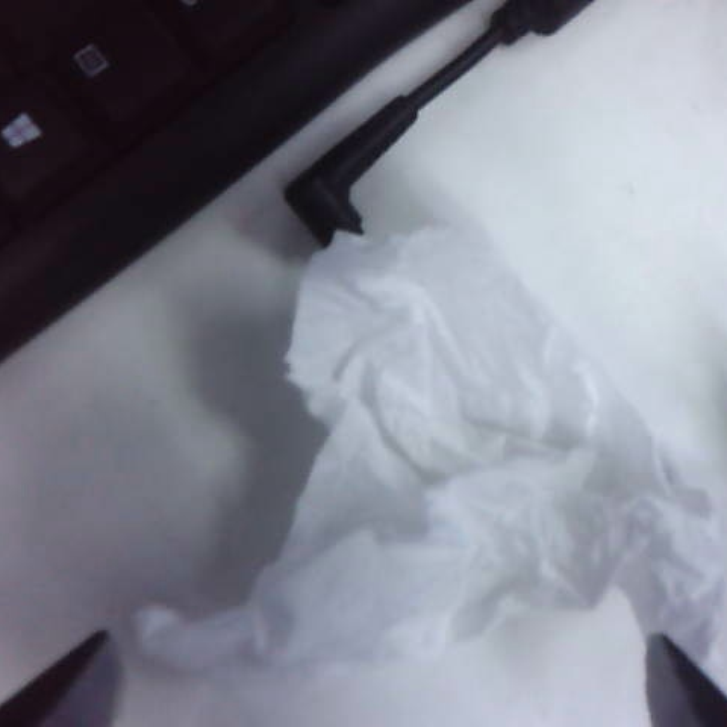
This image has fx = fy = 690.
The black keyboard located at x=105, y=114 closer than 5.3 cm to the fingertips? no
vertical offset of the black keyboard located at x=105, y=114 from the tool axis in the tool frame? up: 5.7 cm
